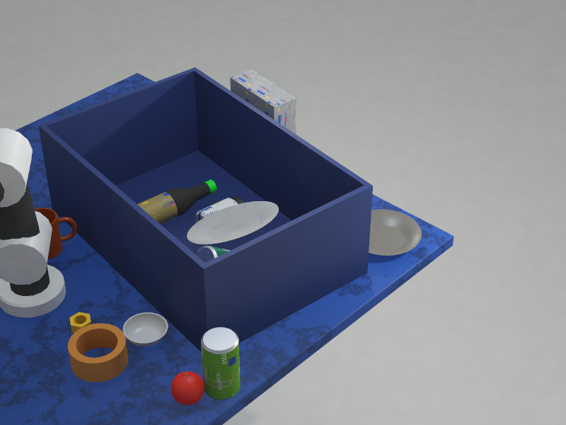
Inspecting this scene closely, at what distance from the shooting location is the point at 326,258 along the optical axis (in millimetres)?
2021

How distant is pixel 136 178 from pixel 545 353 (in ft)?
4.76

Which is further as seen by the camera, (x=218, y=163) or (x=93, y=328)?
(x=218, y=163)

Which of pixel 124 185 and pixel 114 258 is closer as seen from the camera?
pixel 114 258

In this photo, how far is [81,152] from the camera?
2.27 m

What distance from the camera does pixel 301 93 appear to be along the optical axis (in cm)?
438.8

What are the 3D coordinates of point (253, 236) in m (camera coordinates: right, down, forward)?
(-0.063, 0.051, 2.229)

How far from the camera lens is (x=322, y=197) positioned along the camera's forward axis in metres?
2.14

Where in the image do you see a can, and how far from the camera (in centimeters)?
(221, 363), 179.6 centimeters

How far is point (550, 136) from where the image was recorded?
13.529 feet

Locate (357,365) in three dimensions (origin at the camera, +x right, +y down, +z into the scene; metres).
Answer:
(0.224, 0.459, 3.108)

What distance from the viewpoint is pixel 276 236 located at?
188.9 centimetres

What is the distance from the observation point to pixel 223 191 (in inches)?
92.93

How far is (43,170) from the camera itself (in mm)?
2433

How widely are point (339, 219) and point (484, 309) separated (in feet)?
4.78

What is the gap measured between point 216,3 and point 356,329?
2.37 metres

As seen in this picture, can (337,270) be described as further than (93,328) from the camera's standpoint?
Yes

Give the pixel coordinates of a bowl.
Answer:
[145,329]

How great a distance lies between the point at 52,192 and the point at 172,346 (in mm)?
520
